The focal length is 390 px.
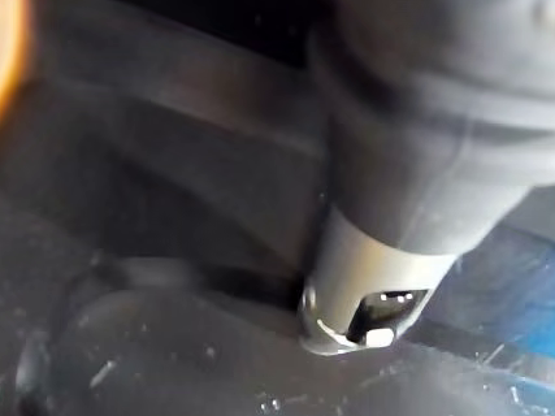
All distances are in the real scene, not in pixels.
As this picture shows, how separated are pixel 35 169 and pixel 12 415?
7.1cm

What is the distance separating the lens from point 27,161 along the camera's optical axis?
0.12m

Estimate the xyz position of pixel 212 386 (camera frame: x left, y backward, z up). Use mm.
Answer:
(18, -120, -52)

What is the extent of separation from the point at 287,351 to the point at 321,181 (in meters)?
0.05

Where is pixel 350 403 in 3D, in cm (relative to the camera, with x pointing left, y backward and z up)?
(-2.2, -11.5, -5.7)

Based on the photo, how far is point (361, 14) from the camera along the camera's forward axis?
5.9 cm

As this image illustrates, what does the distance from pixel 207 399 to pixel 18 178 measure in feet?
0.27

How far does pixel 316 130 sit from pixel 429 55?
0.05 meters

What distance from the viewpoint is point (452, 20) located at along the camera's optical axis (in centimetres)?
7.1

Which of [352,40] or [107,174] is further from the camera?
[107,174]

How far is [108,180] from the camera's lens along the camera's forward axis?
0.390 feet

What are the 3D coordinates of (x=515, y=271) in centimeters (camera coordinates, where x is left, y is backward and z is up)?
(-7.4, -11.5, -2.0)

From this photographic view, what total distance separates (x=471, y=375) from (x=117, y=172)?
120 millimetres

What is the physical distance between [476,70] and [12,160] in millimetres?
123

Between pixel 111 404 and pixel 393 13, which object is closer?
pixel 393 13

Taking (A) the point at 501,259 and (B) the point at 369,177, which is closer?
(B) the point at 369,177

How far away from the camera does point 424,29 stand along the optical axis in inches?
2.70

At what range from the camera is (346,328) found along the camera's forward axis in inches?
3.14

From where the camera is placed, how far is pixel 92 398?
0.12 m

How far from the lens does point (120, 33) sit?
114 millimetres

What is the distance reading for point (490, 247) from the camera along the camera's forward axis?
11.5 cm
